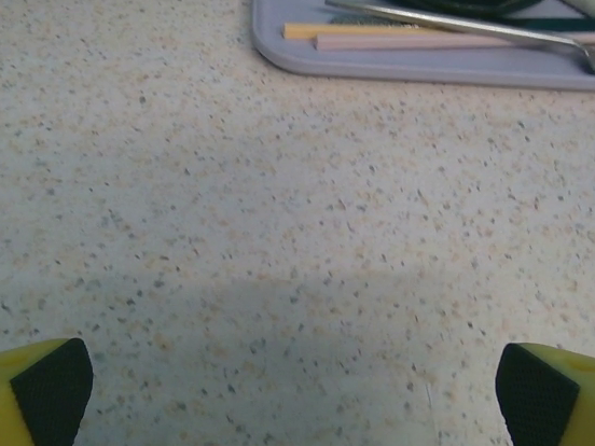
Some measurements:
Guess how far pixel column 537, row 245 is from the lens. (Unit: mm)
193 millimeters or so.
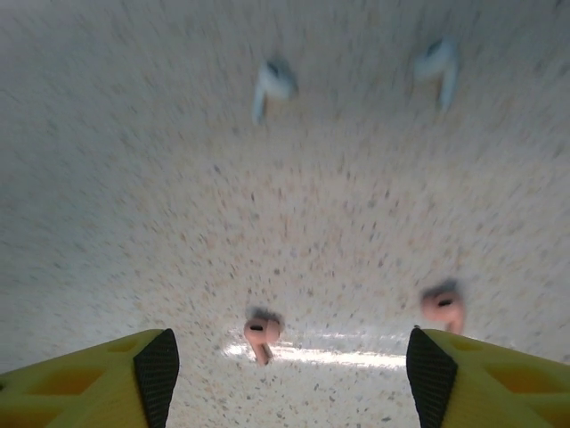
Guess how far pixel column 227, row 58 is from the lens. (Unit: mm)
210 millimeters or so.
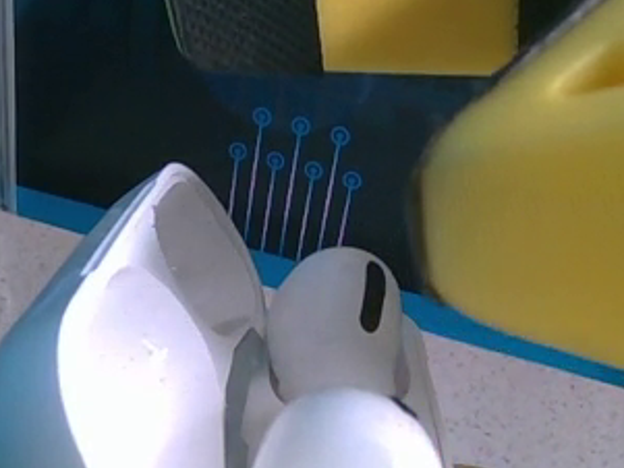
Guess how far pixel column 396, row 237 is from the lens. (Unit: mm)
745 millimeters or so.
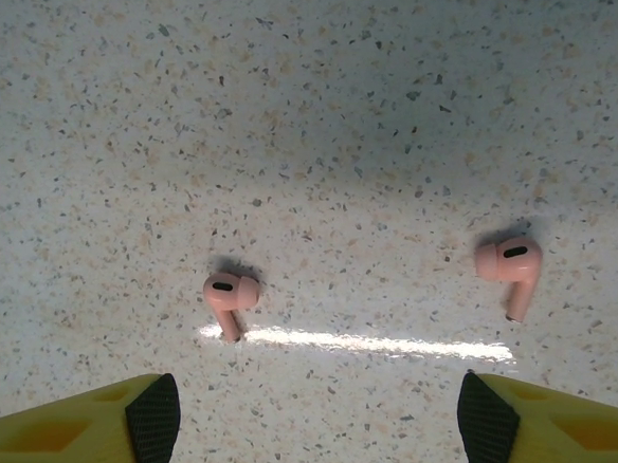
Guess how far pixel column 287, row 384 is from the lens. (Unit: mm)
181 millimeters or so.
